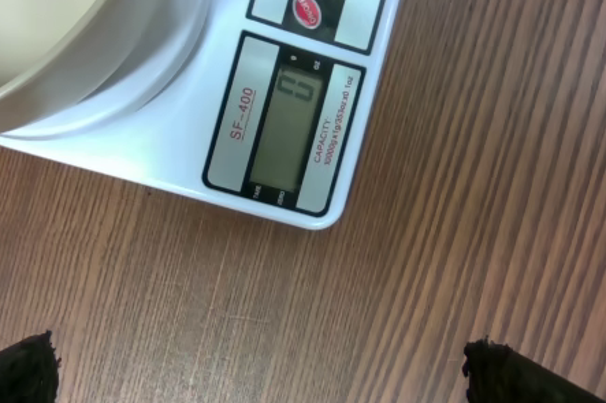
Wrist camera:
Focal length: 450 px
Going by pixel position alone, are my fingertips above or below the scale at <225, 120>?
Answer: Below
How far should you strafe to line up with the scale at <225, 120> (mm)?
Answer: Left: 20 millimetres
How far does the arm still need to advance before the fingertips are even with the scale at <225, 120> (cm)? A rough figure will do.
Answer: 11 centimetres
